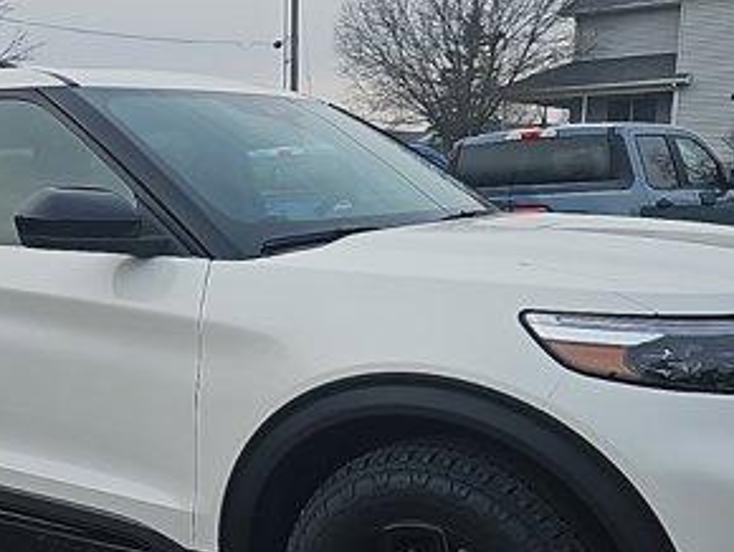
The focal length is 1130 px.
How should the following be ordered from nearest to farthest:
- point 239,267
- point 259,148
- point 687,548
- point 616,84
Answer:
point 687,548
point 239,267
point 259,148
point 616,84

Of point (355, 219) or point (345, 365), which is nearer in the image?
point (345, 365)

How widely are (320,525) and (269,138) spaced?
1362mm

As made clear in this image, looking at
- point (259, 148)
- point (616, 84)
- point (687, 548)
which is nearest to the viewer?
point (687, 548)

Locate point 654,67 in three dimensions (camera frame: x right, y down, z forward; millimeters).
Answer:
(9316, -6734, 38830)

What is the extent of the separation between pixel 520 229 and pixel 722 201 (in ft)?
29.7

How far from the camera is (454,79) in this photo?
42701 millimetres

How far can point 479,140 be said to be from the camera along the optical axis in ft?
39.5

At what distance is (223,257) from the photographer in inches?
111

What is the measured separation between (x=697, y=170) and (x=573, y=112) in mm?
30218

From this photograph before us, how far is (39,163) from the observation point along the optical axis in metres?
3.23

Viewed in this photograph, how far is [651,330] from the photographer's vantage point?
2336 mm

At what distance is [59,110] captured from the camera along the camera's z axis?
3.20 m

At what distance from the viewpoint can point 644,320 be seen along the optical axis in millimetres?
2343

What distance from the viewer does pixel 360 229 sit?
125 inches

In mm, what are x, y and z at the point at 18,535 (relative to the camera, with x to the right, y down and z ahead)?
(-1010, 750, 3157)

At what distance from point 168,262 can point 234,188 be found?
0.34 meters

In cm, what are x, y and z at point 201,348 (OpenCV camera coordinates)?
(-41, 18, 278)

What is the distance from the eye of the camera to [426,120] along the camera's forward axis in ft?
142

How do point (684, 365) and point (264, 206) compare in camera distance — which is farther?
point (264, 206)

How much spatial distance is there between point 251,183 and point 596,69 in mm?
38464

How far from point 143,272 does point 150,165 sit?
31 centimetres

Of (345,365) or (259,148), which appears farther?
(259,148)
